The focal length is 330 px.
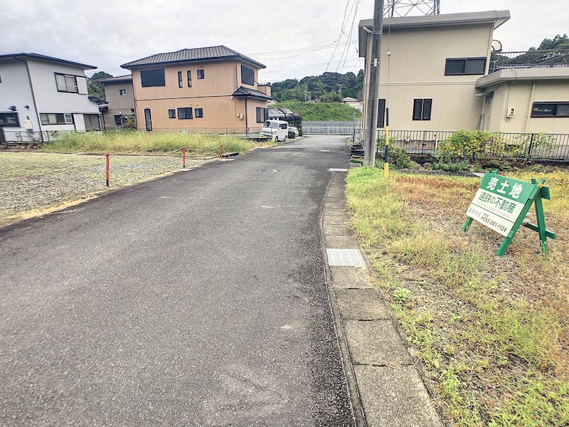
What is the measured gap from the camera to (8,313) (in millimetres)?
3154

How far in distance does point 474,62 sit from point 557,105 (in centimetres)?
412

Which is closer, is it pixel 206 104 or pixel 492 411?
pixel 492 411

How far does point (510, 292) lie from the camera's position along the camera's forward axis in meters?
3.45

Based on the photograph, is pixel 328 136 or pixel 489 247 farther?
pixel 328 136

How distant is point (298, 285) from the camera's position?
12.5 feet

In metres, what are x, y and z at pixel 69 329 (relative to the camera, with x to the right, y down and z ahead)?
(-1.93, 1.04, 2.92)

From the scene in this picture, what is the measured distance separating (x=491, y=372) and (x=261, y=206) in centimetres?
550

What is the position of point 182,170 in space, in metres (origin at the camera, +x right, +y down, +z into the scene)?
(-3.90, -1.65, 12.43)

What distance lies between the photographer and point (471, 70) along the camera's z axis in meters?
15.7

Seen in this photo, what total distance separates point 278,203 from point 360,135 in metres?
13.2

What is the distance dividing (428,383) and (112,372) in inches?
90.6

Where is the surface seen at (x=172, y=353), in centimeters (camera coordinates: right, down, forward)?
(-91, 113, 263)

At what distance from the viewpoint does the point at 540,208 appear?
432 cm

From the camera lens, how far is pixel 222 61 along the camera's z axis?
2539cm

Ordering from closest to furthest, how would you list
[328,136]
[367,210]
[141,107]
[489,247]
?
[489,247]
[367,210]
[141,107]
[328,136]

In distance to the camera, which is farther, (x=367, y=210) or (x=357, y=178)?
(x=357, y=178)

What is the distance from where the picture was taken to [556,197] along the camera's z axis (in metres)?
7.49

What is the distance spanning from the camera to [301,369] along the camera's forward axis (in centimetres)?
248

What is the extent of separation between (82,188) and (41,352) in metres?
7.52

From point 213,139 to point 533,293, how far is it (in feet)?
61.4

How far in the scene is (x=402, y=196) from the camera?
298 inches

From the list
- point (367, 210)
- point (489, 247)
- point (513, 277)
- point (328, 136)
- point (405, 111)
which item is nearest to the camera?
point (513, 277)
